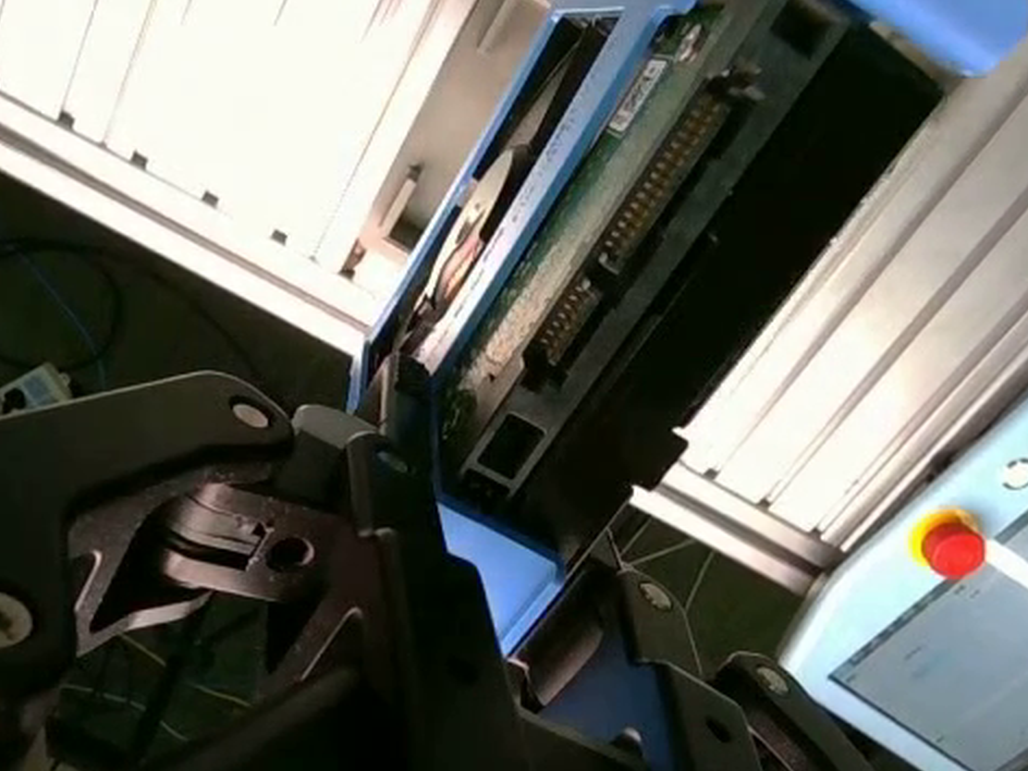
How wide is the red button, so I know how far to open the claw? around 29 mm
